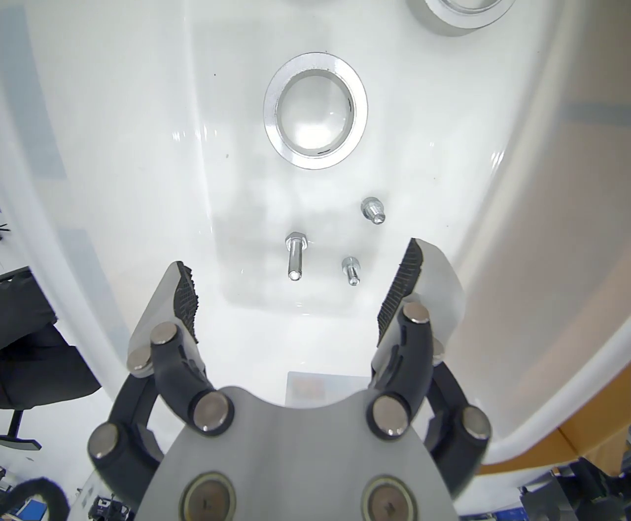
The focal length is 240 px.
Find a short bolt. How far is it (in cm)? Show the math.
Position in the image: (350, 270)
Edge pixels: (349, 257), (354, 286)
Apparent size = sqrt((354 - 349)^2 + (286 - 257)^2) = 29 px
Real size: about 2.1 cm
Distance from the camera = focal length * real size / apparent size = 240 * 2.1 / 29 = 17.4 cm
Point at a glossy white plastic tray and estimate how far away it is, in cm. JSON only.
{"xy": [148, 148], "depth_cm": 13.4}
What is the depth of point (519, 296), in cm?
12.0
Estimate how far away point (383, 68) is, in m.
0.109
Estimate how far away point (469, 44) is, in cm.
10.1
